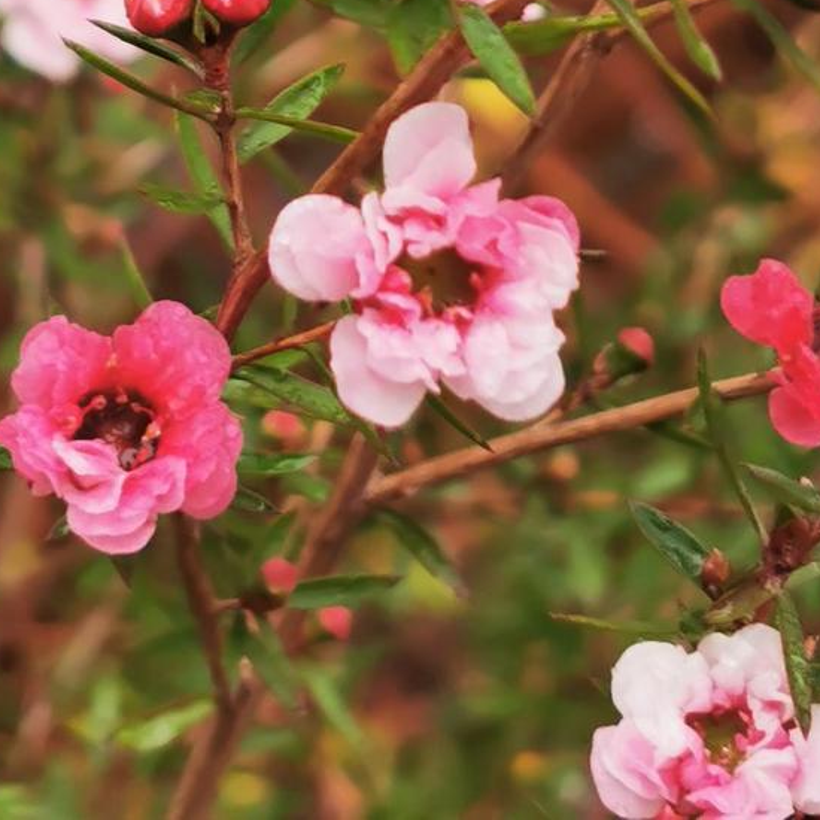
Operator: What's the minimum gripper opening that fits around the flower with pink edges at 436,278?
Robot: 0.019 m
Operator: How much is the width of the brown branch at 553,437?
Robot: 0.002 m
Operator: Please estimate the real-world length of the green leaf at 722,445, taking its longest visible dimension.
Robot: 0.014 m
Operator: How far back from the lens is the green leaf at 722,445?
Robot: 0.153 m
